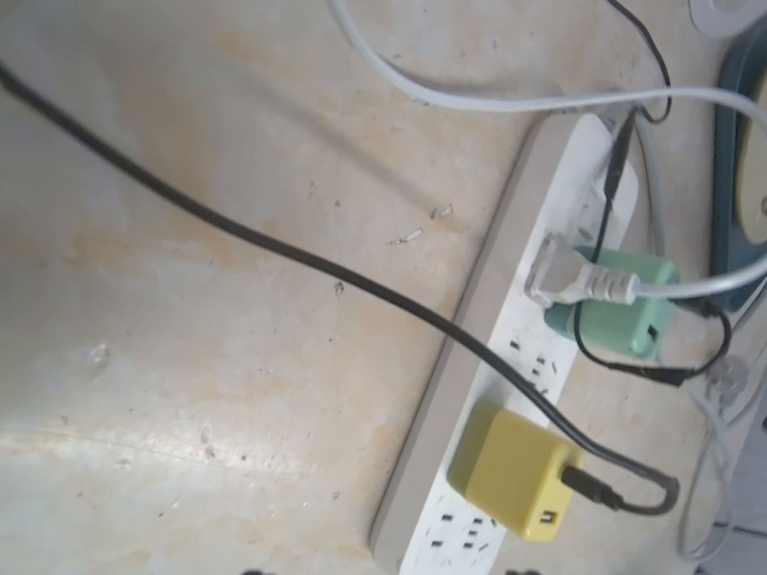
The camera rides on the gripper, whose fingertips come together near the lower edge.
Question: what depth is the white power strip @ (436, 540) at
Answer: That's 8.1 in.

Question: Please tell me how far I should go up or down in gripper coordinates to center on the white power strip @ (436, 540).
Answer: Shift 3.7 in down.

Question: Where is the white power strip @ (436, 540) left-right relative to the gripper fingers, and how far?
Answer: 1.2 in right.

